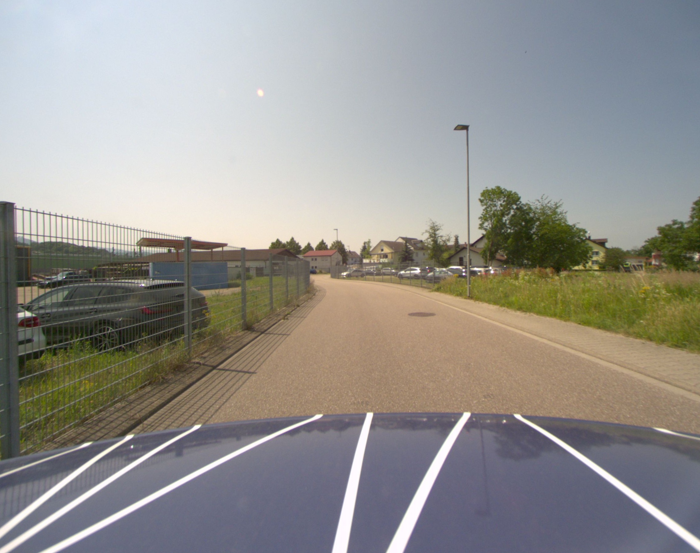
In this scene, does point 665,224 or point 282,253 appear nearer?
point 665,224

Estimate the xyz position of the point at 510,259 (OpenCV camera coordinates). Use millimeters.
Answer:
(29720, -3241, 50504)

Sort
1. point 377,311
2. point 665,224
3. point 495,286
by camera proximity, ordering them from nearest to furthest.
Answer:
point 377,311 → point 495,286 → point 665,224

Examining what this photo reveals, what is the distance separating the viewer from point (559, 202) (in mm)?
46963

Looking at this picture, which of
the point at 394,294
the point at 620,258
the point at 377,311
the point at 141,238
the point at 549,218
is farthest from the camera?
the point at 620,258

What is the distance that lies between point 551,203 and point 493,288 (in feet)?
154

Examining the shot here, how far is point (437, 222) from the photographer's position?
59081 millimetres

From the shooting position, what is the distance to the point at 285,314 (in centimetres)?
1068

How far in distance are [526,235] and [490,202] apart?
360 inches

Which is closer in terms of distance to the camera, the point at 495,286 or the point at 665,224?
the point at 495,286

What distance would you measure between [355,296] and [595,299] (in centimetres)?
1156

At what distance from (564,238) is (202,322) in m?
57.1

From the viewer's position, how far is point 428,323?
26.5 feet

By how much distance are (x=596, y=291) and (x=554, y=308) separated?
109 centimetres

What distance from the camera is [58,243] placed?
2938 millimetres

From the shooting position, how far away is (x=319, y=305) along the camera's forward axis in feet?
43.2

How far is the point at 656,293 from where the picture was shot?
21.4 ft

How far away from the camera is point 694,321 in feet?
14.7

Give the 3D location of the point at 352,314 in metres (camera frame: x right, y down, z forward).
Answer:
(0.15, 1.36, 10.31)

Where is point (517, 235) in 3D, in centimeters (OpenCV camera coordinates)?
(2992, -740, 4877)

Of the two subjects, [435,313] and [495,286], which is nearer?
[435,313]

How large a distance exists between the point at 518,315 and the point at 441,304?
12.3 ft

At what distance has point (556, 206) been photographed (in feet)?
149
